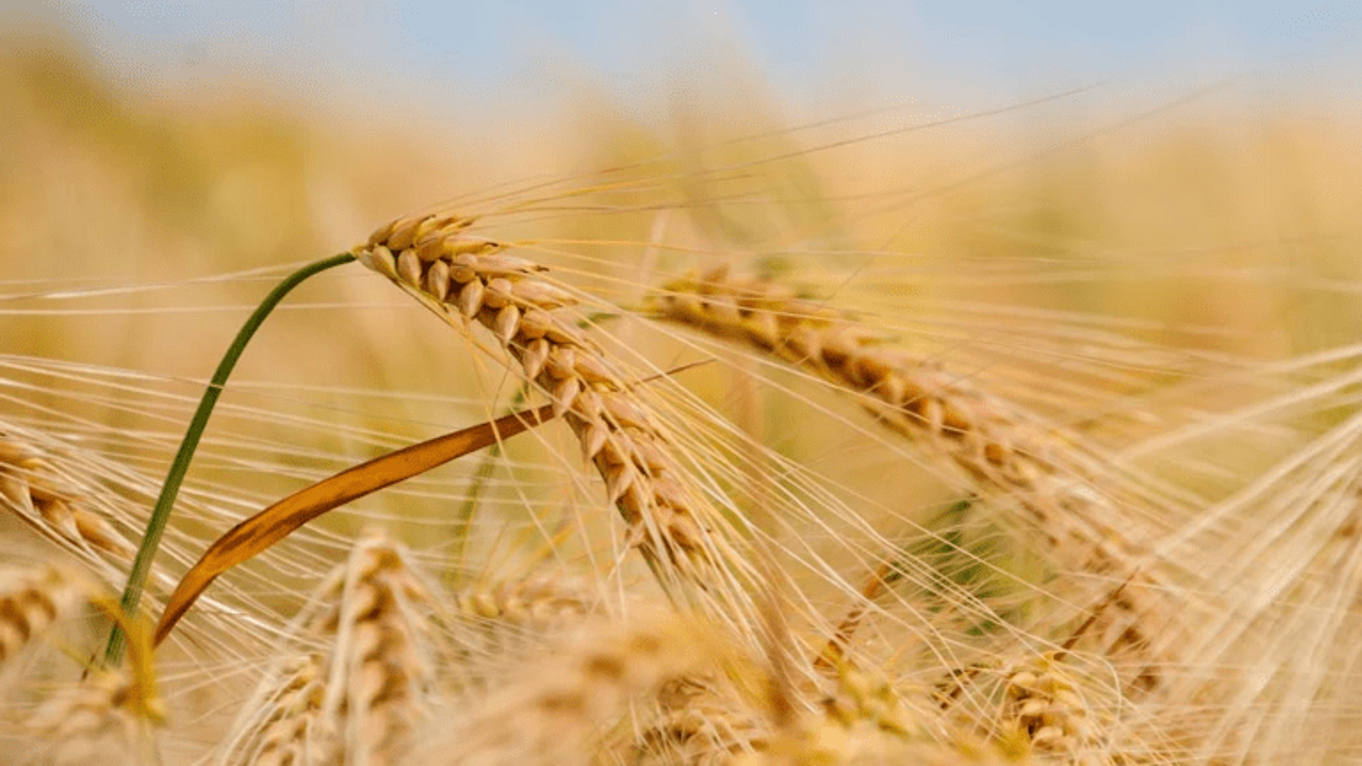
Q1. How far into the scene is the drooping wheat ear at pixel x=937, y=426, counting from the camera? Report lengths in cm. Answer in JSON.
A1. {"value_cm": 33.6}

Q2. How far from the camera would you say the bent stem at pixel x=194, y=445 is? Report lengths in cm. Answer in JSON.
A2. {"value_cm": 26.9}

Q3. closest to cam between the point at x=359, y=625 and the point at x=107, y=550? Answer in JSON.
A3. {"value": "point at x=359, y=625"}

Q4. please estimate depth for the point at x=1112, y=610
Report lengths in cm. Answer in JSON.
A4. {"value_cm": 33.3}

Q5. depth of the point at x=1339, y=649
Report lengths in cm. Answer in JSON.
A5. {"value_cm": 30.2}

